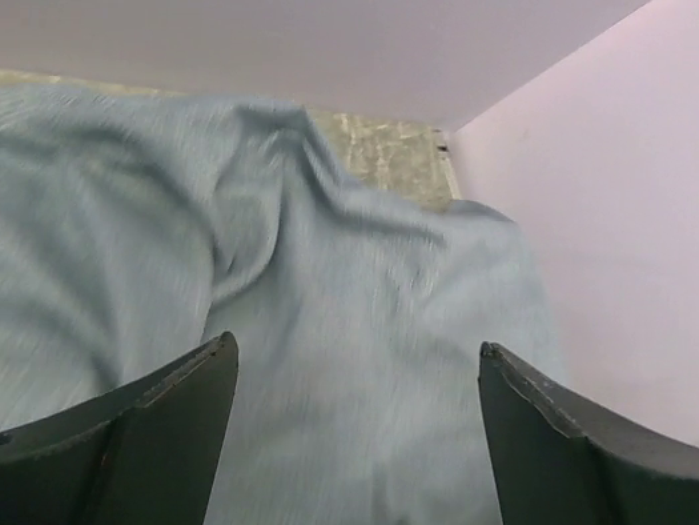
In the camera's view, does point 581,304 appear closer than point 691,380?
No

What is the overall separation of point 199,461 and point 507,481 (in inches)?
2.78

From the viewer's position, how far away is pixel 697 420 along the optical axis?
0.573 metres

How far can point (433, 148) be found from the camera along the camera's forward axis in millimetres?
741

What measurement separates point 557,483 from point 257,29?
465 millimetres

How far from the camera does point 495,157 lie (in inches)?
29.53

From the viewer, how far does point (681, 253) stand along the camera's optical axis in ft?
1.880

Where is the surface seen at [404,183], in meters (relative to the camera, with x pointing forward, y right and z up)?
(0.678, 0.071, 0.102)

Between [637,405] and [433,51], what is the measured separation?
0.491 m

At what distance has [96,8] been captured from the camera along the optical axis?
39.5 centimetres

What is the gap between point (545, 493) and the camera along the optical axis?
87 millimetres

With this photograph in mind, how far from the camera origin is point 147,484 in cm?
9.4

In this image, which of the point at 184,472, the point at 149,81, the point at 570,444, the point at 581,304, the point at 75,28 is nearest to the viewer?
the point at 570,444

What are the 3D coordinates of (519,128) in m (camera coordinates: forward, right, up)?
(0.716, 0.236, 0.185)

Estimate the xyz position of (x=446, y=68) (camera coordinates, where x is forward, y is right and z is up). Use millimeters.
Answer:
(615, 114, 227)

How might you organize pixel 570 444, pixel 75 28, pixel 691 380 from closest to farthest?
pixel 570 444
pixel 75 28
pixel 691 380

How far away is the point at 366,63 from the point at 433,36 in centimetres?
7.4

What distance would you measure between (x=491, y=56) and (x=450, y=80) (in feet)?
0.185

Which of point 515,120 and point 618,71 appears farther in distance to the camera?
point 515,120

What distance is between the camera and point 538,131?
69.5 cm

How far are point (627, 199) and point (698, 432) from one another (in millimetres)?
286

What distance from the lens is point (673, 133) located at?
57.0 cm

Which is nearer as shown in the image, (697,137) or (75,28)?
(75,28)
